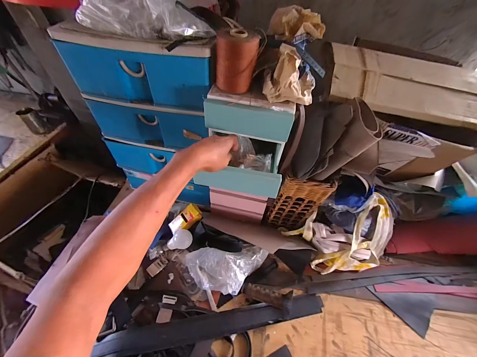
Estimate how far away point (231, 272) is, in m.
0.55
